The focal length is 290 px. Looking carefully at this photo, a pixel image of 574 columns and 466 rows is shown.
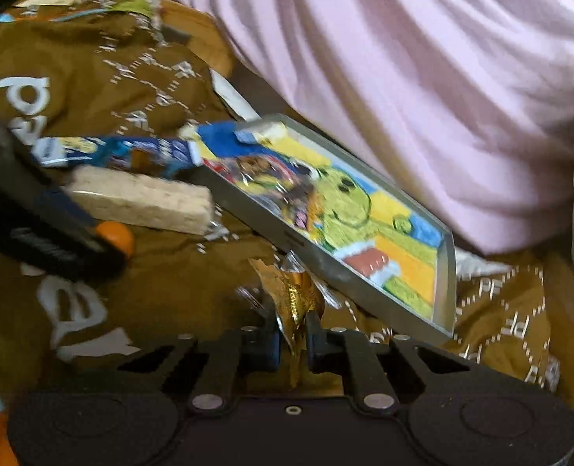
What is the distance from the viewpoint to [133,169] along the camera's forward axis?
8.77 inches

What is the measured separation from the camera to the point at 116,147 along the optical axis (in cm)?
20.5

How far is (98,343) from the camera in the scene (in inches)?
5.25

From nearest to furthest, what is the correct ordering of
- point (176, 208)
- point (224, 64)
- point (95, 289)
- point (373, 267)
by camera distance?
point (95, 289), point (176, 208), point (373, 267), point (224, 64)

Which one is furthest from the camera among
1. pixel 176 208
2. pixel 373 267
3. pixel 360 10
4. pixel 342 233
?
pixel 360 10

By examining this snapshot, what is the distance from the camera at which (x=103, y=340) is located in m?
0.137

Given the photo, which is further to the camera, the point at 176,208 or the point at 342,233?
the point at 342,233

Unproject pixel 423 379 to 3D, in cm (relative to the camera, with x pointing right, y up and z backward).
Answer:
(3.3, -3.6, -5.9)

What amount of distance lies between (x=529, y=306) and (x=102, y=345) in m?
0.417

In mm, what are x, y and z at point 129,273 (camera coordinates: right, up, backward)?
(-114, -28, -190)

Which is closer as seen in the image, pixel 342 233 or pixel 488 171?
pixel 342 233

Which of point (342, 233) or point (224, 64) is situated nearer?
point (342, 233)

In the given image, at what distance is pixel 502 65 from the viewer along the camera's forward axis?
14.46 inches

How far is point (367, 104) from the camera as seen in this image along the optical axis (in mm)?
411

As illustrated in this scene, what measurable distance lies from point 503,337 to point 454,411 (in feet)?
1.020

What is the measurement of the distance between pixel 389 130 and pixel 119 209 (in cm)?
38.7

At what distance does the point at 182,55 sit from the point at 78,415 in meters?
0.516

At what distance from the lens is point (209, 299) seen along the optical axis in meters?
0.214

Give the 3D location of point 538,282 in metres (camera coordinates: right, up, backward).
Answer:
(0.322, -0.058, -0.269)

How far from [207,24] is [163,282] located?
522 mm

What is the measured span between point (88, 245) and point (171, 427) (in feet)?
0.277

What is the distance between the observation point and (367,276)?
0.286 m

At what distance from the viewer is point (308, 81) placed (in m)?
0.440
